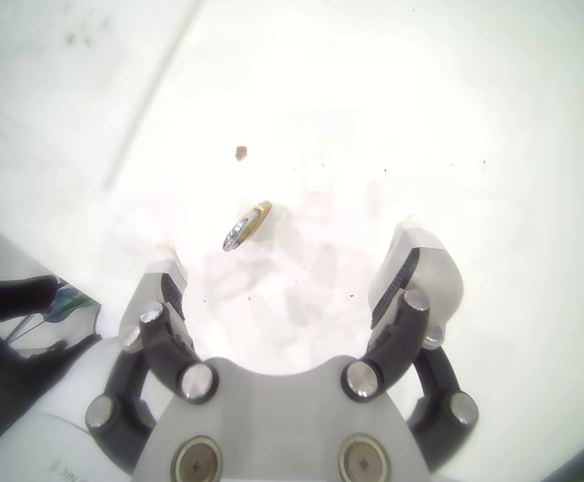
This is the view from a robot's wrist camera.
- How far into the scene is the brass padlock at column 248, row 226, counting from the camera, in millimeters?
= 162
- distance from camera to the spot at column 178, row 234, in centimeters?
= 22.7
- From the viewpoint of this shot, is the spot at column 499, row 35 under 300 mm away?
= Yes
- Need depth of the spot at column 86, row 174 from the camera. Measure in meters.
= 0.224
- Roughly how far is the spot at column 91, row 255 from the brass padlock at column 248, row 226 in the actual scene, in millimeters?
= 226
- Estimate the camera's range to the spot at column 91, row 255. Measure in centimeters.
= 24.9
